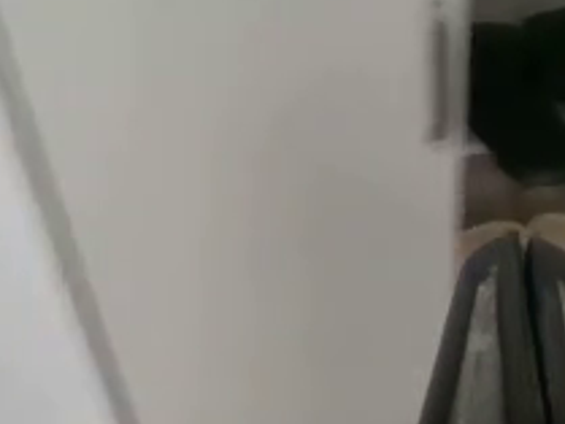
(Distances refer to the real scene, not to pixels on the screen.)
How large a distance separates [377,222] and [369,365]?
147 millimetres

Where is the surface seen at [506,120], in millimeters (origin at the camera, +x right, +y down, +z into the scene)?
(181, -75, 712)

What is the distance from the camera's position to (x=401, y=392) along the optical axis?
30.10 inches

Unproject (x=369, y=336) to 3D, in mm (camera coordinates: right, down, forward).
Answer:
(70, 101, 716)

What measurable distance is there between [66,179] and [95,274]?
0.076 metres

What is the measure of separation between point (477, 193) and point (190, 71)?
1.623ft

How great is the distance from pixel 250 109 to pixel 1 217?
1.503 feet

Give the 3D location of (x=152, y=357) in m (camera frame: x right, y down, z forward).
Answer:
(-0.094, 0.110, 0.683)

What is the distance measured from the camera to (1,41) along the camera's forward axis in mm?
530

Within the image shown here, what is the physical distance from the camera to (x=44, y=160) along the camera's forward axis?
57.4 centimetres

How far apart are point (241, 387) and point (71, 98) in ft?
0.908

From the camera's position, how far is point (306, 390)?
2.422 ft

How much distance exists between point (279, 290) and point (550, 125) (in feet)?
0.842

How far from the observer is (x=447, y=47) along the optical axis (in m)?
0.572

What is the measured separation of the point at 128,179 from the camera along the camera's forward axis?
0.593m

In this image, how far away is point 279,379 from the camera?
0.724 metres

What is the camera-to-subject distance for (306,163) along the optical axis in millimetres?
611

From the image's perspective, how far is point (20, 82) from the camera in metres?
0.544
